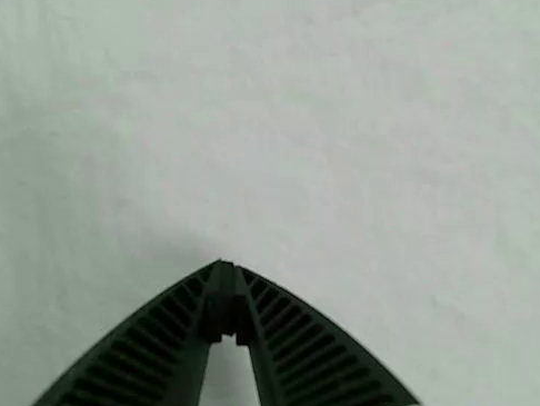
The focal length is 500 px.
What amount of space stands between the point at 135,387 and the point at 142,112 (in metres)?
0.10

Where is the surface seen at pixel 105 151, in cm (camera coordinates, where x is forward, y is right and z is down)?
(16.6, -5.5, -1.7)

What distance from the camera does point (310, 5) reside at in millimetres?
154

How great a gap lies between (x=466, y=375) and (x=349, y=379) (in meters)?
0.06

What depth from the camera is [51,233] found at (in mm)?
168

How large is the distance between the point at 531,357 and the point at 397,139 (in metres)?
0.07

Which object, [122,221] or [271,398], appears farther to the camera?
[122,221]

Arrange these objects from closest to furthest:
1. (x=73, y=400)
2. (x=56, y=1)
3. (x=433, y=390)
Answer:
(x=73, y=400) → (x=433, y=390) → (x=56, y=1)

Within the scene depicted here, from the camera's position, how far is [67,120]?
6.73 inches

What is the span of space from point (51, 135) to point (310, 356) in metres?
0.12

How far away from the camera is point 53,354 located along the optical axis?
0.16 metres

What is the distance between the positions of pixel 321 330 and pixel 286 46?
90 mm

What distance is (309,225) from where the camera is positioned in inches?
5.75

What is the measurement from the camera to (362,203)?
143 mm

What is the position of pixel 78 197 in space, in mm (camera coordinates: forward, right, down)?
(166, -64, -2)

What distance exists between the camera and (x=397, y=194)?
0.14m

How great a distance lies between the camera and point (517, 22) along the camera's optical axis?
0.14 metres

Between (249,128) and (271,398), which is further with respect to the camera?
(249,128)

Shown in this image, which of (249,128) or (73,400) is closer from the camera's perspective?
(73,400)

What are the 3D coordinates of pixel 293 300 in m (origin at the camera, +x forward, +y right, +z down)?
(0.112, 0.005, 0.022)

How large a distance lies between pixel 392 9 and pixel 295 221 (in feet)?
0.22

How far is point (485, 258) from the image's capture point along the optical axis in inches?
5.26

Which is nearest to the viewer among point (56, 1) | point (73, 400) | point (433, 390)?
point (73, 400)
